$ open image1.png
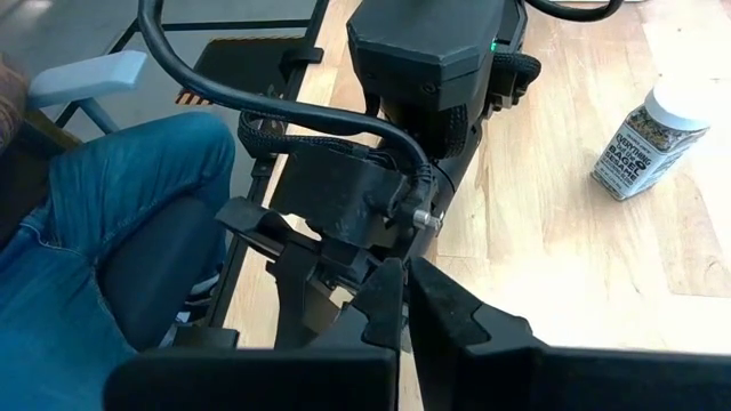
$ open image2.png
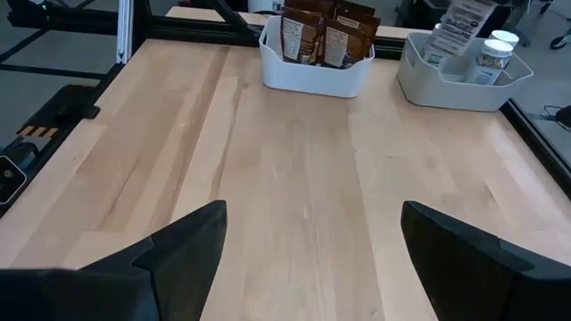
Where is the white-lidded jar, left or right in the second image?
Right.
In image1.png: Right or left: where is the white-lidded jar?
Right.
